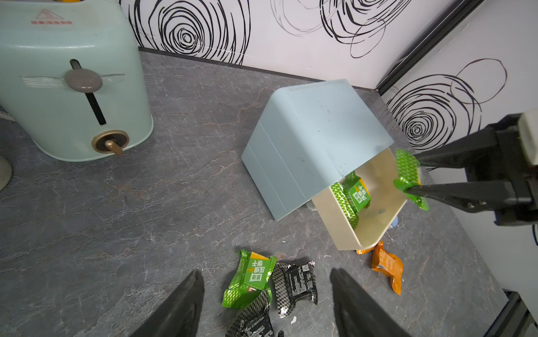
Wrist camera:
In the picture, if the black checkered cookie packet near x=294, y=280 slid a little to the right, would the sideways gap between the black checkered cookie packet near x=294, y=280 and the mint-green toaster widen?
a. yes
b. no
a
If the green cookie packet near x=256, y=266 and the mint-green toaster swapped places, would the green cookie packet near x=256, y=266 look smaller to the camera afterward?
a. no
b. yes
a
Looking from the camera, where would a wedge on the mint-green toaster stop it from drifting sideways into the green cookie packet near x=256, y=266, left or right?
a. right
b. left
a
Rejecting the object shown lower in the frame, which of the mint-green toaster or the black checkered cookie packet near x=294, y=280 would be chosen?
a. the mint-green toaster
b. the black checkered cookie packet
a
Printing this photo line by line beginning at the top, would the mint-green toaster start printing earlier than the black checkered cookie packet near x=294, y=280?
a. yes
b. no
a
